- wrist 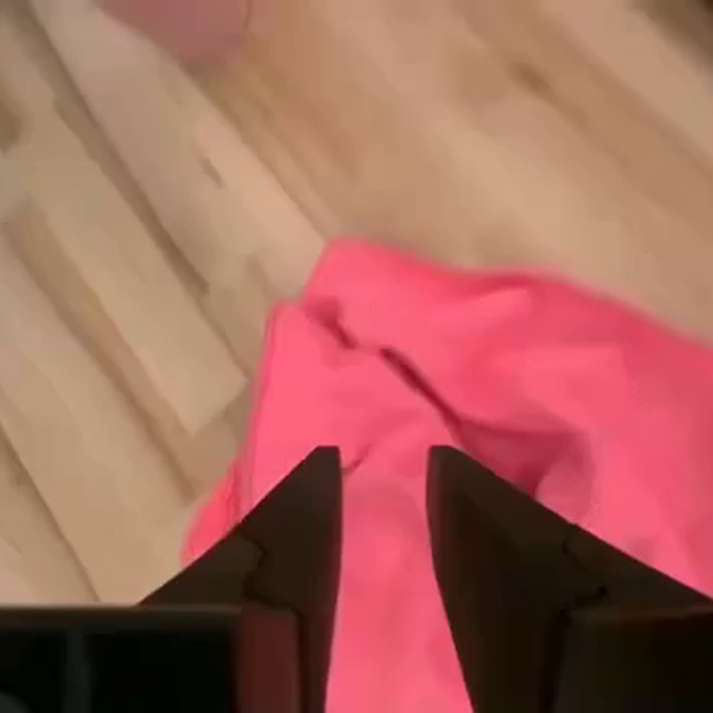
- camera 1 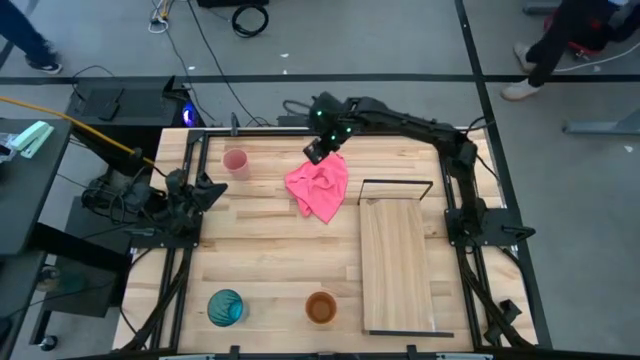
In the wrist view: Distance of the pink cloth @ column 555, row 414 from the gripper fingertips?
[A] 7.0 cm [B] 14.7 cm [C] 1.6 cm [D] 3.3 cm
[B]
